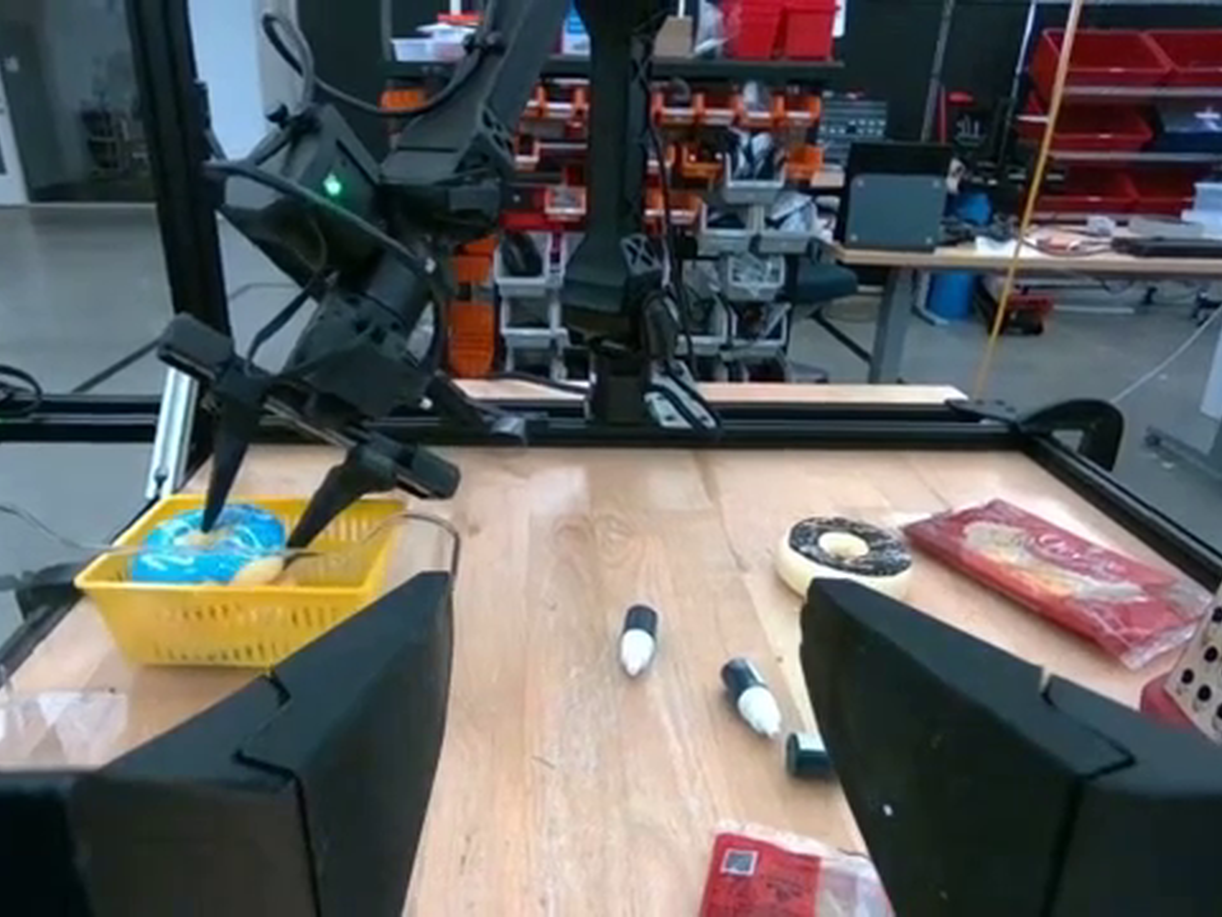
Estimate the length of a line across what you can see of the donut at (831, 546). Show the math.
True size: about 8.1 cm
Opposite edges: (777, 556), (910, 556)
Apparent size = 910 - 777 = 133 px
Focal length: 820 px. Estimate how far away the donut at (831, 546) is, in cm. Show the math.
Depth = focal length * true size / apparent size = 820 * 8.1 / 133 = 49.9 cm
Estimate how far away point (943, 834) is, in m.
0.074
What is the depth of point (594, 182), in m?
0.661
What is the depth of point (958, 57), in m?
4.253
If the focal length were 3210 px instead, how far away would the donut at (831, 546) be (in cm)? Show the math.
Depth = focal length * true size / apparent size = 3210 * 8.1 / 133 = 195.5 cm
